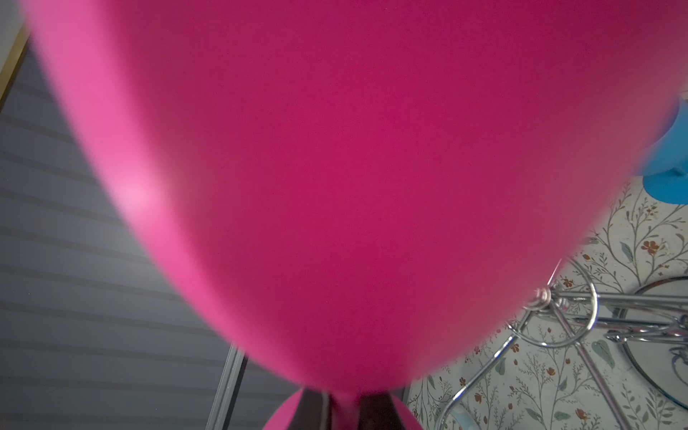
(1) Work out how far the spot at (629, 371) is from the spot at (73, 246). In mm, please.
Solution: 886mm
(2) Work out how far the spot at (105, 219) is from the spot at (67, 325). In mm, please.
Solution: 186mm
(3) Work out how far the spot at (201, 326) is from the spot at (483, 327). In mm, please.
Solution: 590mm
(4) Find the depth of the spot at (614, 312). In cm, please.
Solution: 34.4cm
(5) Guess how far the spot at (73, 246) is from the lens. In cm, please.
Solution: 43.7cm
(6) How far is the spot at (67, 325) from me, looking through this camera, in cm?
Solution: 43.5cm
